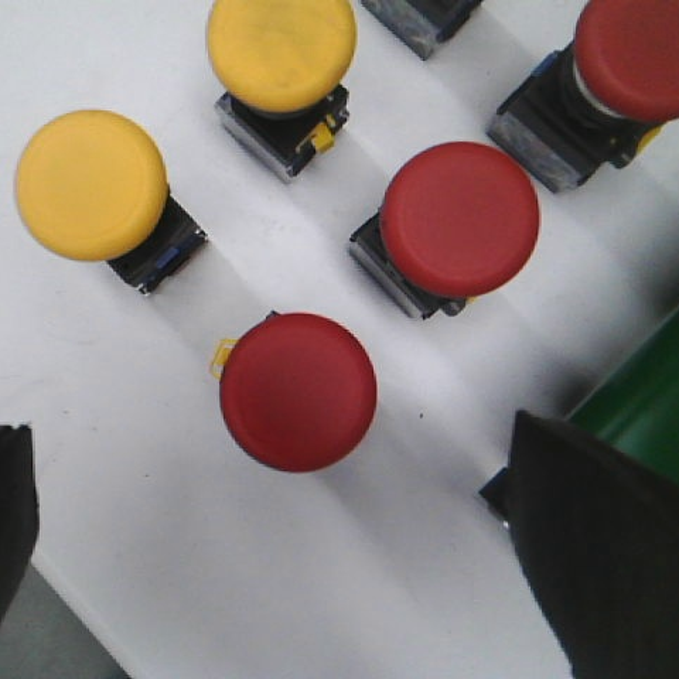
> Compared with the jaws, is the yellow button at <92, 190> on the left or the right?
Left.
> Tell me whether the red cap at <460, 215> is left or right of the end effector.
Right.
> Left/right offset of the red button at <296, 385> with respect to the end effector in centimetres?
Right: 0.7cm.
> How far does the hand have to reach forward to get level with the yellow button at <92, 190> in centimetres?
Roughly 7.4cm.
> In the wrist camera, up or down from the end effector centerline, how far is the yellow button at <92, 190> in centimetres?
Up: 3.9cm.
